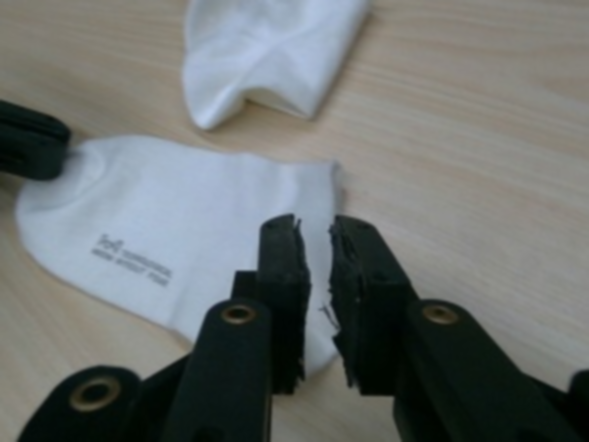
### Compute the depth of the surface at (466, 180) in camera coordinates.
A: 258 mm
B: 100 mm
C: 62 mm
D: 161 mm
D: 161 mm

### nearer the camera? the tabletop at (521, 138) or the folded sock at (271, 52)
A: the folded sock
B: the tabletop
B: the tabletop

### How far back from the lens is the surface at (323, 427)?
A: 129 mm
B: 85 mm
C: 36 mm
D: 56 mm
A: 129 mm

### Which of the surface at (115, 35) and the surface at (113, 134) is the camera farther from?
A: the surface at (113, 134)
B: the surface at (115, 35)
B: the surface at (115, 35)

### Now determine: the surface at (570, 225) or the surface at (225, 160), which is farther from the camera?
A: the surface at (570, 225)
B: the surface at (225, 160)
B: the surface at (225, 160)

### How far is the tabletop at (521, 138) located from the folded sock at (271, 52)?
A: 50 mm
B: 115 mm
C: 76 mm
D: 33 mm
B: 115 mm

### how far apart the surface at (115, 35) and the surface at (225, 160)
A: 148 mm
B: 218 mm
A: 148 mm

